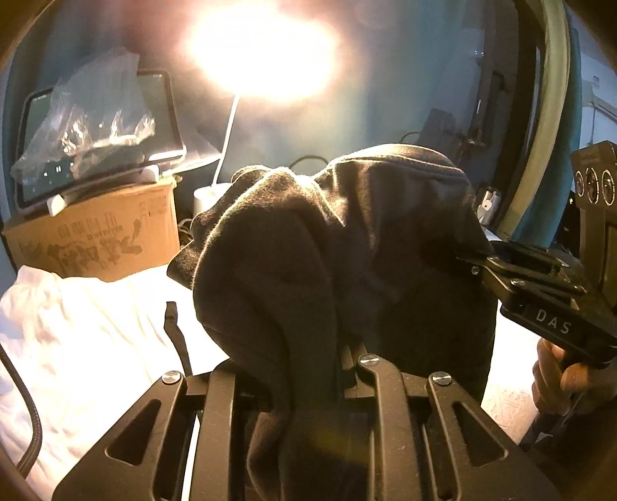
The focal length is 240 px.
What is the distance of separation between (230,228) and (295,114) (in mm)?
352

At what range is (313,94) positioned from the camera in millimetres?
321

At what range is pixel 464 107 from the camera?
48.7cm

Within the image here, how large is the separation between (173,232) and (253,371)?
0.877 feet

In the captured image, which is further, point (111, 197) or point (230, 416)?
point (111, 197)

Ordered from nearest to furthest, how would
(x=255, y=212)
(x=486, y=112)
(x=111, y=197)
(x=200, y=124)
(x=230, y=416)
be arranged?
1. (x=230, y=416)
2. (x=255, y=212)
3. (x=111, y=197)
4. (x=200, y=124)
5. (x=486, y=112)

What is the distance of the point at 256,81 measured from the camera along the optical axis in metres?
0.271

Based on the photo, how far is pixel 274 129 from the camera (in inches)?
13.97

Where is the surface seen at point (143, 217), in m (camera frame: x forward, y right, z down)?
(0.232, -0.194, -0.045)

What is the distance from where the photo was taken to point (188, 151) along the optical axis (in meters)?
0.260

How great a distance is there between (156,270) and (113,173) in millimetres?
145

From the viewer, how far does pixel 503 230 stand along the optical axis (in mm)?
854

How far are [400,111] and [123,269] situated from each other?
55.5cm

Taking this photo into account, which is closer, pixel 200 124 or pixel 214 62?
pixel 214 62

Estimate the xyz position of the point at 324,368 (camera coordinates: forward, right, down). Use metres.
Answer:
(0.078, 0.006, 0.040)

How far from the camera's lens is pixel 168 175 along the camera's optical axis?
23.7 cm

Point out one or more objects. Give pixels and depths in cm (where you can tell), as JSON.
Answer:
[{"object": "crinkled clear plastic bag", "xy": [89, 111]}, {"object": "cardboard box", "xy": [100, 235]}, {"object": "dark garment", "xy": [347, 250]}, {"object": "tablet", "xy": [166, 119], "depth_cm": 23.4}]

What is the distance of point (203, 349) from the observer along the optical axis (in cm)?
21.3
